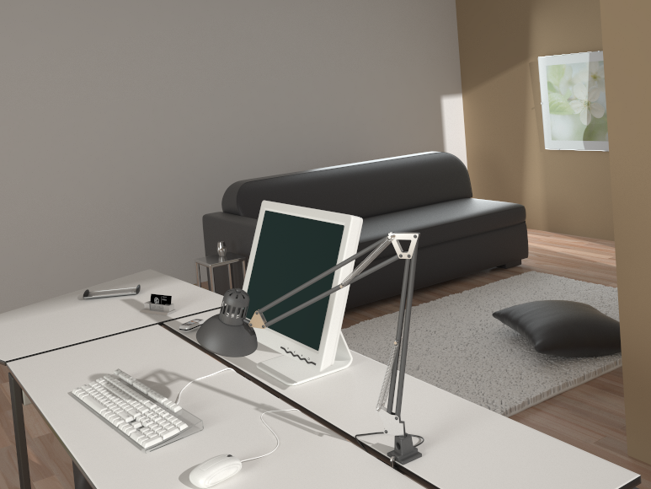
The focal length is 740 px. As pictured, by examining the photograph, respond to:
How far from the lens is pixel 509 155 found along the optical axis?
22.6ft

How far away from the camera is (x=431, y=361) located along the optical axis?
3.86m

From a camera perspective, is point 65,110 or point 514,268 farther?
point 514,268

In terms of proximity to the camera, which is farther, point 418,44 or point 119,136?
point 418,44

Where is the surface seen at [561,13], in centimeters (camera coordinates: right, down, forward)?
(200, -195, 606)

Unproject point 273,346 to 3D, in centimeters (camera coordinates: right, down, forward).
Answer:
(-14, 26, 204)

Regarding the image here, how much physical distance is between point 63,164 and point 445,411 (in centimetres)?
419

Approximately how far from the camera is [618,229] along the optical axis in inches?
107

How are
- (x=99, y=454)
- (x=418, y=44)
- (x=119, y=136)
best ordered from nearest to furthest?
1. (x=99, y=454)
2. (x=119, y=136)
3. (x=418, y=44)

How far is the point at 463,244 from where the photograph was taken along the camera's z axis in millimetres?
5248

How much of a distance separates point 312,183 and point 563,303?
6.66 ft

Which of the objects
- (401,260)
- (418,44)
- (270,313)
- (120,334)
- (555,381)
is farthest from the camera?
(418,44)

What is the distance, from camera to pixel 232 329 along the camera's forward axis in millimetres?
1669

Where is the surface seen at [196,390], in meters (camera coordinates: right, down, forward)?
(-0.33, 0.37, 2.00)

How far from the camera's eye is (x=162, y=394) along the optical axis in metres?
2.00

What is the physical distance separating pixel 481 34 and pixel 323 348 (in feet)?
18.7

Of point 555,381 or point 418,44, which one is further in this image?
point 418,44

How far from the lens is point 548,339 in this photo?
3.65 metres

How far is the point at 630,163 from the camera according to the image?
2602 millimetres

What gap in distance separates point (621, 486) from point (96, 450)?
1.08 meters

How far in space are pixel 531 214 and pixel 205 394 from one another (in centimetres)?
537

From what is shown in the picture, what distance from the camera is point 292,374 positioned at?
79.8 inches

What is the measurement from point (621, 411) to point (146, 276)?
209cm
